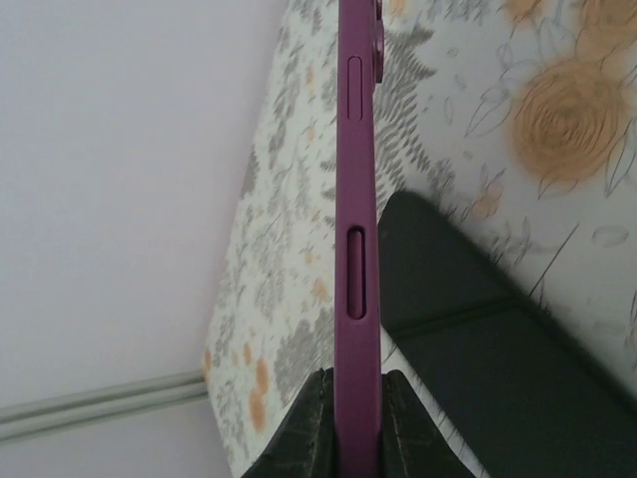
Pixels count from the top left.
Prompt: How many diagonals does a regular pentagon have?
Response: A regular pentagon has five diagonals.

Prompt: Depth estimate for the purple case seen at (358, 199), please. Use cm. No need to be exact. Number only.
Response: 8

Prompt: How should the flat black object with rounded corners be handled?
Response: It should be lifted gently by its edges, without pressing hard on its flat face.

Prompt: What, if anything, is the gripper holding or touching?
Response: The gripper is holding a slim purple object that resembles a phone or a phone case seen edge-on.

Prompt: Given 7 cm, is the spot seen at (512, 377) nearer the camera than that? Yes or no?
Response: No

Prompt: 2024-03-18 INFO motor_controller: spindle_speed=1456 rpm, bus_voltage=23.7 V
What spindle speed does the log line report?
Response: The log line reports a spindle speed of 1456 rpm.

Prompt: Find the distance between the spot seen at (512, 377) and the purple case seen at (358, 199). Use cm. No need to be exact. Number only.
Response: 12

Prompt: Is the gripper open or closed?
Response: Closed around an object

